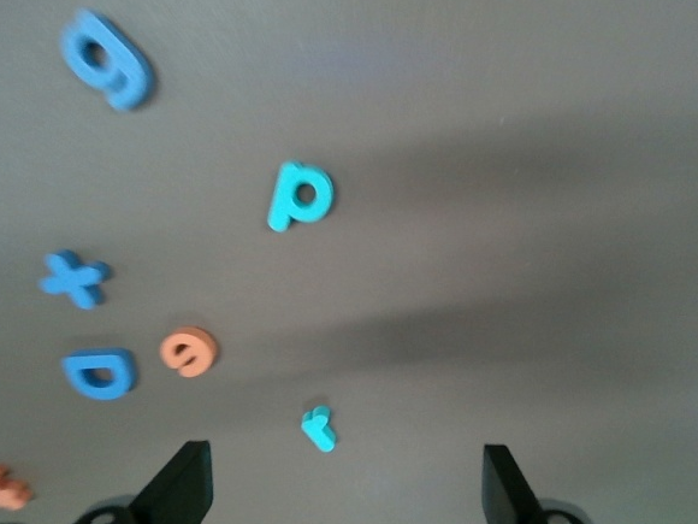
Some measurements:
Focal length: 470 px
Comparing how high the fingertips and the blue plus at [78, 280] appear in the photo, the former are lower.
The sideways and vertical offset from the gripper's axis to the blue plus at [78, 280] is 136 mm to the left and 55 mm up.
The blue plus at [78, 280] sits 162 mm from the gripper's fingertips.
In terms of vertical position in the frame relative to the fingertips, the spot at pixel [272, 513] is further down.
